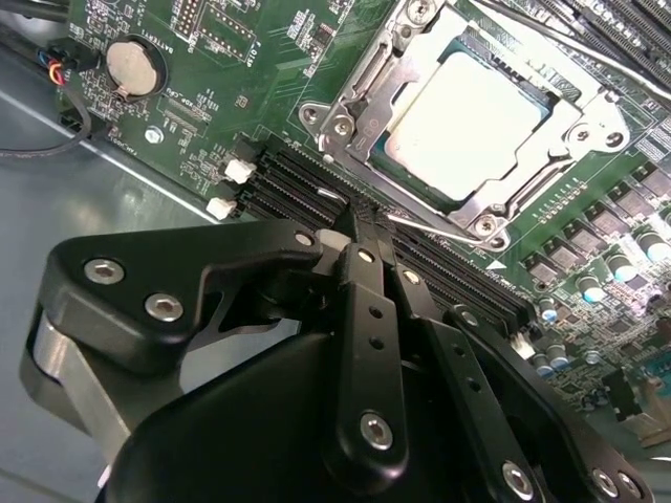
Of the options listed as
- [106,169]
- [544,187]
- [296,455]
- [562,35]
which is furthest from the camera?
[106,169]

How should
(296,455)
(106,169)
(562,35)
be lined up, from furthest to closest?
1. (106,169)
2. (562,35)
3. (296,455)

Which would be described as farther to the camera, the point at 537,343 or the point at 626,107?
the point at 537,343

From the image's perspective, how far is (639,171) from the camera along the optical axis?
149 millimetres

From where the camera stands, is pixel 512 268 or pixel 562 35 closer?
pixel 562 35

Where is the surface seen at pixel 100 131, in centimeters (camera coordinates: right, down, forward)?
(-9.8, -5.0, 17.3)

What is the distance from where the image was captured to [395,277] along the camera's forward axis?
0.122 m

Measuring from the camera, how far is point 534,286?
18.7cm

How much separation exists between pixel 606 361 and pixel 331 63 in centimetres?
19.1

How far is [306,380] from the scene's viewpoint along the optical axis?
7.5cm

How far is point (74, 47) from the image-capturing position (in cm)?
15.4

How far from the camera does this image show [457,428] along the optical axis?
0.242 feet

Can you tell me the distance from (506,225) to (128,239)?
14.5 centimetres

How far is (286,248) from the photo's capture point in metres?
0.103

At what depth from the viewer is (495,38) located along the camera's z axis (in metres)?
0.131

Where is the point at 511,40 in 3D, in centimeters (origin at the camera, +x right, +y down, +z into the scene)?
(5.7, -6.7, 13.2)

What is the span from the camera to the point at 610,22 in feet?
0.411

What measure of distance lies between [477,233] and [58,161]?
0.560ft

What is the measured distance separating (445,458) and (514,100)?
0.115m

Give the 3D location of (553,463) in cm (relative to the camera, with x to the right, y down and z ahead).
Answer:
(4.5, 4.4, 8.4)

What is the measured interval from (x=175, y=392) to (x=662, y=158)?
17.2 centimetres

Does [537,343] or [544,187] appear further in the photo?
[537,343]

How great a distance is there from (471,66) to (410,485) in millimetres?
122
